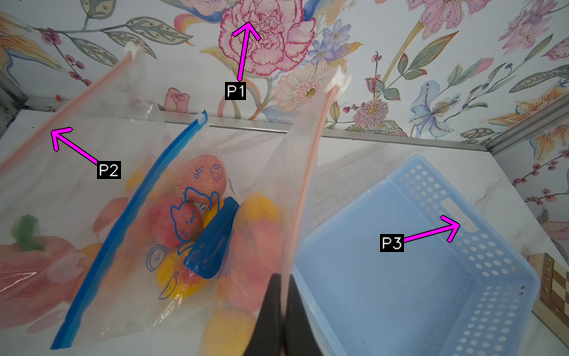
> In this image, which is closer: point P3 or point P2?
point P2
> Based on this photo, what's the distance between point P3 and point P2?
543 mm
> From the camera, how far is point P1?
310 mm
